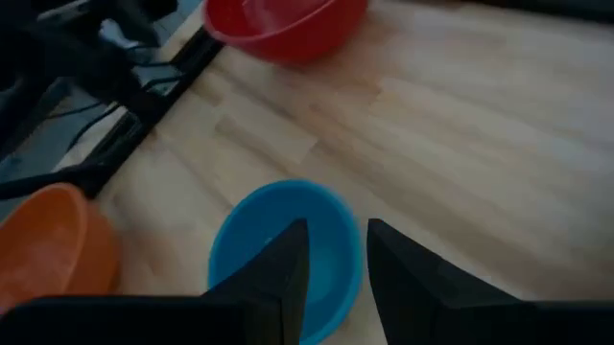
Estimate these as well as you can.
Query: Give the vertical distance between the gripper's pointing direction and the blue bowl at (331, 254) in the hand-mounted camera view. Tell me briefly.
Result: Moving 12.3 centimetres down aligns it.
